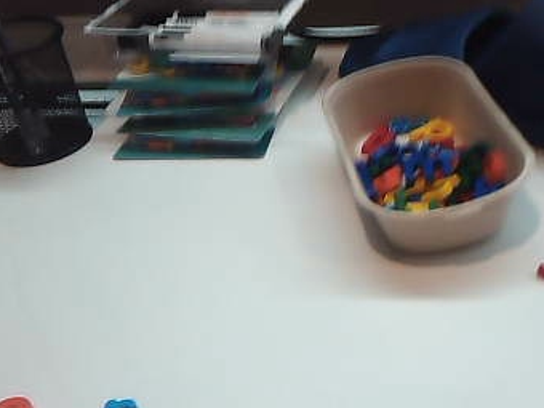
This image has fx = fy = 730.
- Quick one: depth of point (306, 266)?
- 468 mm
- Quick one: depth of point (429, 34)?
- 594 mm
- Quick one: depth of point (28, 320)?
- 467 mm
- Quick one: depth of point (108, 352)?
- 431 mm
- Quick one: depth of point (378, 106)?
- 570 mm
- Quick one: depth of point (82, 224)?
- 546 mm
